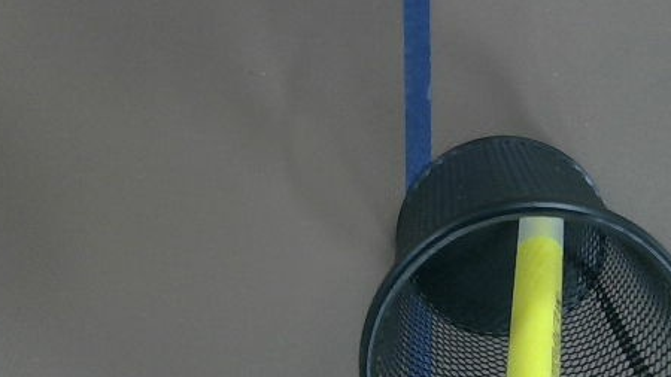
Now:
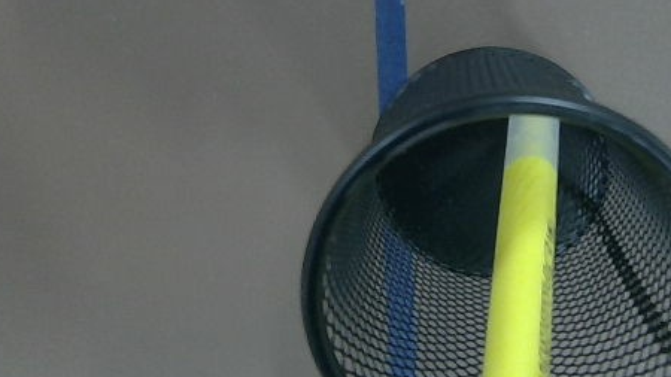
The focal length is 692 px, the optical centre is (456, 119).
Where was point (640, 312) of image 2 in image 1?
[635, 372]
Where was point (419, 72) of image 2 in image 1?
[442, 157]
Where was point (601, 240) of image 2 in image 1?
[600, 306]
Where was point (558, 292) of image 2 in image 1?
[563, 352]
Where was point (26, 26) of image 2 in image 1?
[99, 113]
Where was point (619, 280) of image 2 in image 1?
[616, 344]
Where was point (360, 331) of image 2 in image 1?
out of view
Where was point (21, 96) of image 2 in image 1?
[91, 173]
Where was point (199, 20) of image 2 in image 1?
[252, 110]
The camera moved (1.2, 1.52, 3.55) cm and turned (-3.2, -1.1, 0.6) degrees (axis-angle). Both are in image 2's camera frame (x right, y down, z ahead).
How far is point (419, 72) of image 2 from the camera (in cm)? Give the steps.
Same point in image 1: (442, 157)
Lens distortion: small
With the camera's turn undone = (442, 157) rotated by (3.2, 1.1, -0.6) degrees = (455, 118)
Parallax in y = 118 - 72 = 46 px
Pixels from centre = 118 - 119 = -1 px
Depth = (focal length * move down - pixels from centre * move ahead) / parallax = (692 * 1.52 - (-1) * 3.55) / 46 = (1051.84 - (-3.55)) / 46 = 1055.39 / 46 = 22.9 cm
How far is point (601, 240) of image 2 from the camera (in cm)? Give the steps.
Same point in image 1: (600, 306)
Lens distortion: small
With the camera's turn undone = (600, 306) rotated by (3.2, 1.1, -0.6) degrees = (614, 264)
Parallax in y = 264 - 240 = 24 px
Pixels from centre = 264 - 119 = 145 px
Depth = (focal length * move down - pixels from centre * move ahead) / parallax = (692 * 1.52 - 145 * 3.55) / 24 = (1051.84 - 514.75) / 24 = 537.09 / 24 = 22.4 cm
